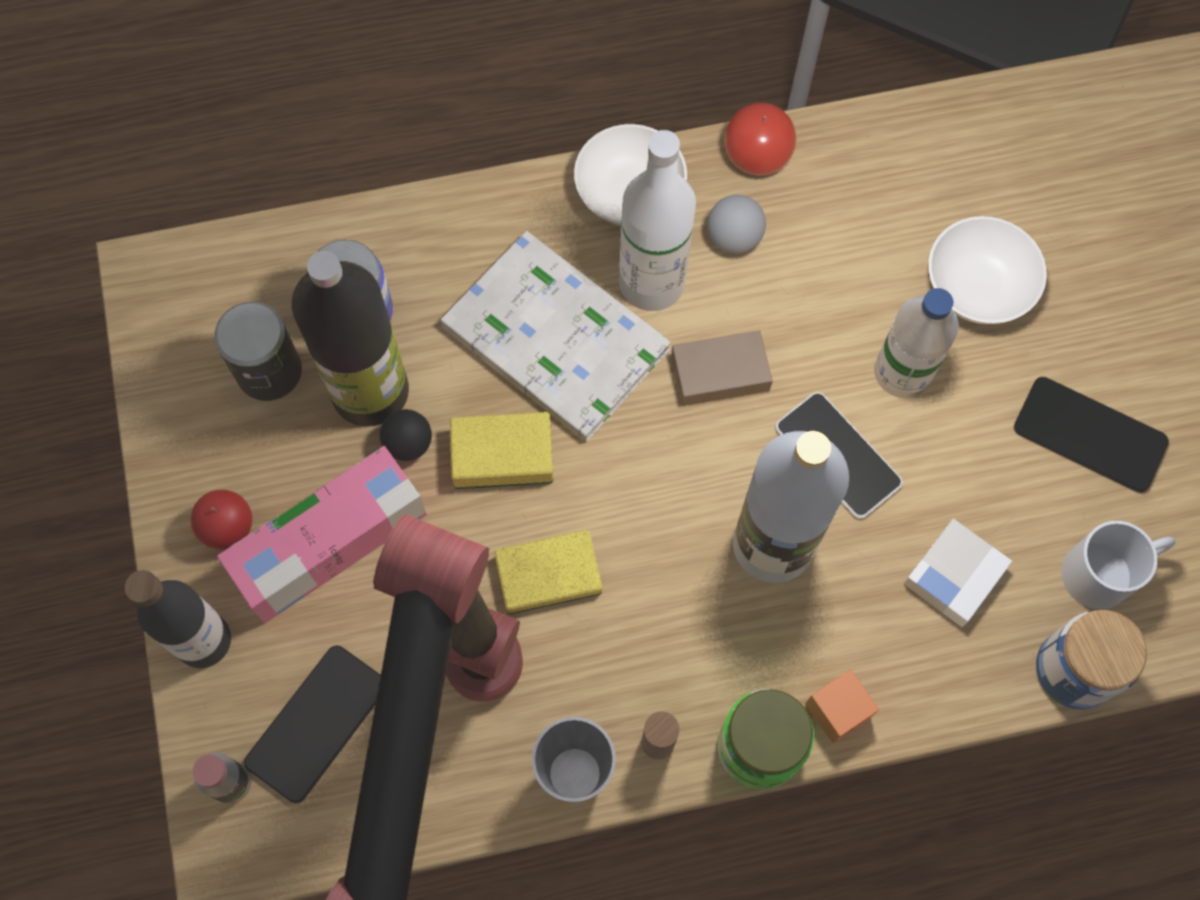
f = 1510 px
By my estimate, the box seen at [958, 572] is 1.59 m from the camera.
The depth of the jar seen at [765, 739] is 1.46 m.
The nearer to the camera, of point [17, 455] and point [1075, 387], is point [1075, 387].
Seen from the camera, the sponge seen at [501, 450] lies at a depth of 1.63 m.
The real-world distance between the jar seen at [765, 739] and the sponge seen at [501, 450] is approximately 0.42 m.
